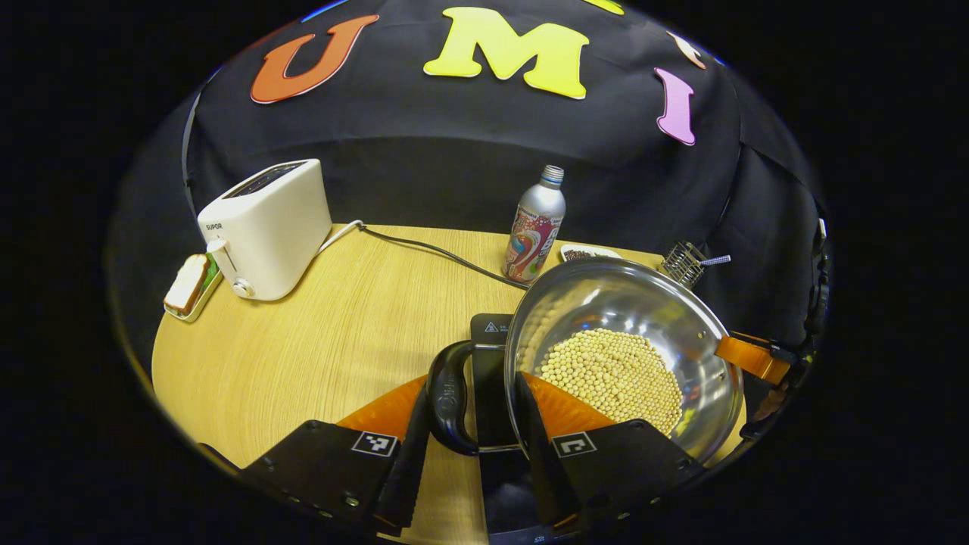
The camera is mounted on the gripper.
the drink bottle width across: 5.6 cm.
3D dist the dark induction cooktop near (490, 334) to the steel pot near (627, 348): 15.0 cm.
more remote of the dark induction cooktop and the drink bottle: The drink bottle.
